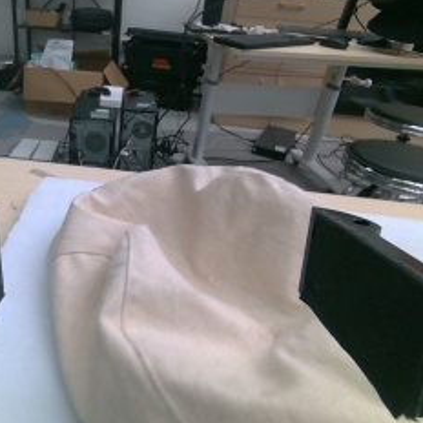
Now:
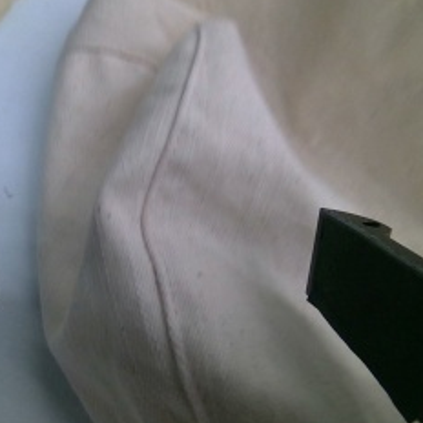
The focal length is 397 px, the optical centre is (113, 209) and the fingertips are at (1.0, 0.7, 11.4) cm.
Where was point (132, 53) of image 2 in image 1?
[92, 251]
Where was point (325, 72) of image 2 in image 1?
[203, 239]
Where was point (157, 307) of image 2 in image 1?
[138, 361]
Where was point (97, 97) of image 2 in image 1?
[79, 278]
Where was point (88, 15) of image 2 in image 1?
[63, 235]
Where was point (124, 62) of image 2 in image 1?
[90, 256]
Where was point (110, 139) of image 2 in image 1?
[92, 299]
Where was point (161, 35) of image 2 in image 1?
[108, 239]
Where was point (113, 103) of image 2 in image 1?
[89, 279]
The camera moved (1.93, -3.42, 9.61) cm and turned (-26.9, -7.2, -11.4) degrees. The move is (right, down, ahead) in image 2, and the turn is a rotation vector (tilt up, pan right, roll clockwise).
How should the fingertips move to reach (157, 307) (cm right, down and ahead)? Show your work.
In image 1: (138, 361)
Lens distortion: small
Without the rotation = (138, 361) rotated by (26.9, 7.2, 11.4) degrees = (175, 176)
Shift in y = 176 - 307 = -131 px
Pixels from centre = 176 - 209 = -33 px
Depth = (focal length * move down - pixels from centre * move ahead) / shift = (397 * (-3.42) - (-33) * 9.61) / (-131) = (-1357.74 - (-317.13)) / (-131) = -1040.61 / (-131) = 7.9 cm
Right of the camera = (x - centre x) * depth / focal length = (157 - 113) * 7.9 / 397 = 0.9 cm
Down from the camera = (y - centre y) * depth / focal length = (307 - 209) * 7.9 / 397 = 2.0 cm
From the fingertips = (right, down, depth) - fingertips = (0.9, 2.0, 7.9) - (1.0, 0.7, 11.4) = (-0.1, 1.3, -3.5) cm
Would closing now pinch that exact spot? maybe
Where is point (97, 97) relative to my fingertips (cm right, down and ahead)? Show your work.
In image 1: (79, 278)
Lens distortion: small
Without the rotation = (79, 278) rotated by (26.9, 7.2, 11.4) degrees = (135, 85)
Shift in x = 135 - 97 = 38 px
Pixels from centre = 135 - 113 = 22 px
Depth = (focal length * move right - pixels from centre * move ahead) / shift = (397 * 1.93 - 22 * 9.61) / 38 = (766.21 - 211.42) / 38 = 554.79 / 38 = 14.6 cm
Right of the camera = (x - centre x) * depth / focal length = (97 - 113) * 14.6 / 397 = -0.6 cm
Down from the camera = (y - centre y) * depth / focal length = (97 - 209) * 14.6 / 397 = -4.1 cm
From the fingertips = (right, down, depth) - fingertips = (-0.6, -4.1, 14.6) - (1.0, 0.7, 11.4) = (-1.6, -4.8, 3.2) cm
Would closing now pinch that exact spot? no
